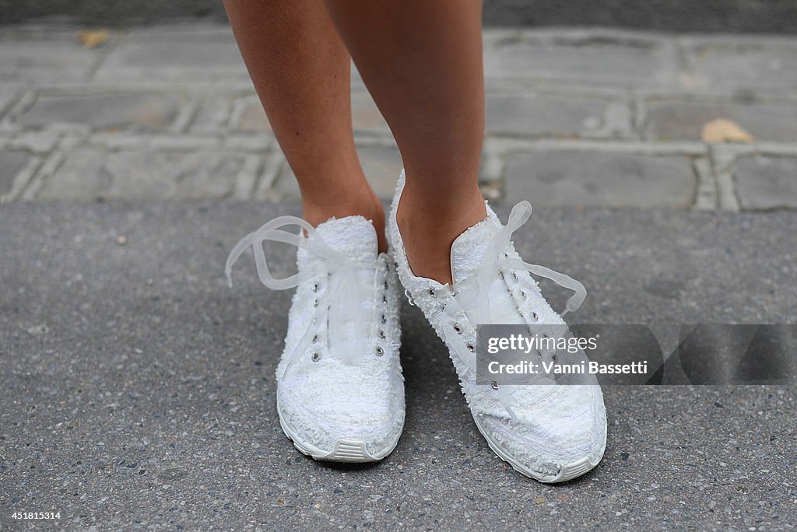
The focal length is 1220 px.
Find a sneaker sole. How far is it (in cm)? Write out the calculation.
Pixel: (542, 477)
Opposite edges: (493, 452), (591, 469)
Size in the image = √((591 − 493)² + (469 − 452)²) = 99 px
Physical size ≈ 7.4 cm
Depth = focal length × physical size ÷ size in the image = 1220 × 7.4 ÷ 99 = 91.2 cm
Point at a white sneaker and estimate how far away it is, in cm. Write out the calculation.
Pixel: (507, 298)
Opposite edges: (402, 171), (570, 477)
Size in the image = √((570 − 402)² + (477 − 171)²) = 349 px
Physical size ≈ 26.5 cm
Depth = focal length × physical size ÷ size in the image = 1220 × 26.5 ÷ 349 = 92.6 cm
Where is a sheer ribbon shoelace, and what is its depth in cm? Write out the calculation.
Pixel: (479, 293)
Opposite edges: (465, 362), (531, 205)
Size in the image = √((531 − 465)² + (362 − 205)²) = 170 px
Physical size ≈ 12.9 cm
Depth = focal length × physical size ÷ size in the image = 1220 × 12.9 ÷ 170 = 92.6 cm
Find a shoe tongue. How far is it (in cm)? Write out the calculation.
Pixel: (472, 246)
Opposite edges: (454, 281), (494, 212)
Size in the image = √((494 − 454)² + (281 − 212)²) = 80 px
Physical size ≈ 6.0 cm
Depth = focal length × physical size ÷ size in the image = 1220 × 6.0 ÷ 80 = 91.5 cm
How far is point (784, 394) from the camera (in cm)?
99.3
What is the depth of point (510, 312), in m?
0.935
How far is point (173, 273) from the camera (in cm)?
118.1
